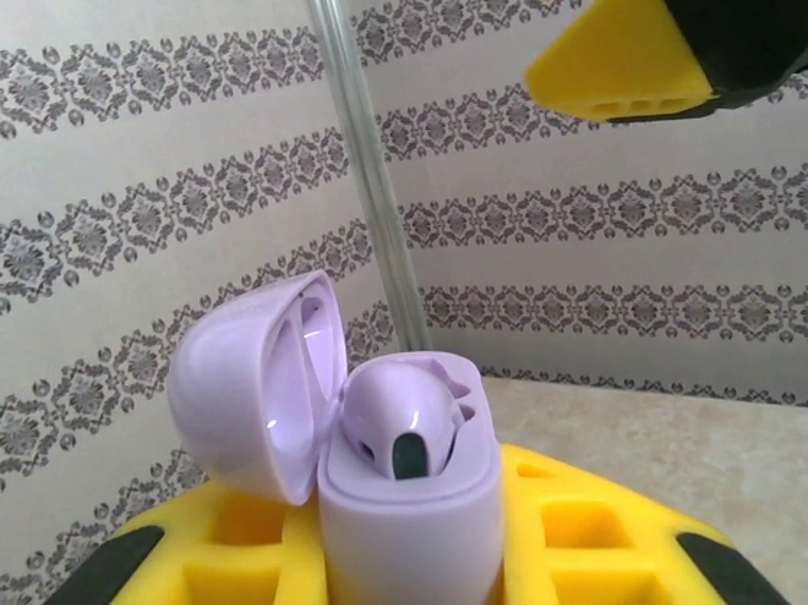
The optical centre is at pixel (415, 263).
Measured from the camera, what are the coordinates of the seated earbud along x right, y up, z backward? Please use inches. (-0.1, -0.6, -2.4)
